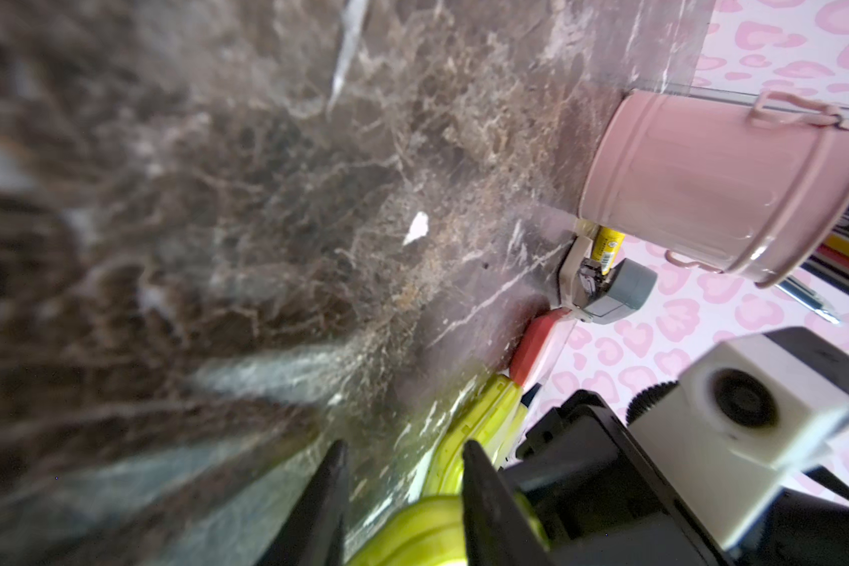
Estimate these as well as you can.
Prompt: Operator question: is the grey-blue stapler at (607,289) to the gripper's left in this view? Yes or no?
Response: No.

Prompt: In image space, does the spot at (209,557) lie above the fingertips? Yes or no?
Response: No.

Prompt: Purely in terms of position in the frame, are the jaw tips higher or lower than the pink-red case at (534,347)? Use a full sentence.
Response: In the frame, the jaw tips appear lower than the pink-red case at (534,347).

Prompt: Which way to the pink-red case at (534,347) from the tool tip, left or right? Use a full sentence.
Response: Compared with the jaws, the pink-red case at (534,347) is off to the right.

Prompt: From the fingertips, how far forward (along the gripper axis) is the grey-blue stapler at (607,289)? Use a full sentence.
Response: Along where the gripper points, the separation between its tips and the grey-blue stapler at (607,289) is 18 cm.

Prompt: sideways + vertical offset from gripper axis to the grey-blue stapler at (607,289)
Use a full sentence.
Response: The in-plane displacement from the gripper axis to the grey-blue stapler at (607,289) amounts to 17 cm to the right and 6 cm down.

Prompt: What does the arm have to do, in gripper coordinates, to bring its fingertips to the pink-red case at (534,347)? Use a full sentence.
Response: The hand-frame displacement from the fingertips to the pink-red case at (534,347) is 10 cm to the right, 9 cm down and 15 cm forward.

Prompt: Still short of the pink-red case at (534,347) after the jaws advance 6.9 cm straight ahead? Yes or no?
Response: Yes.

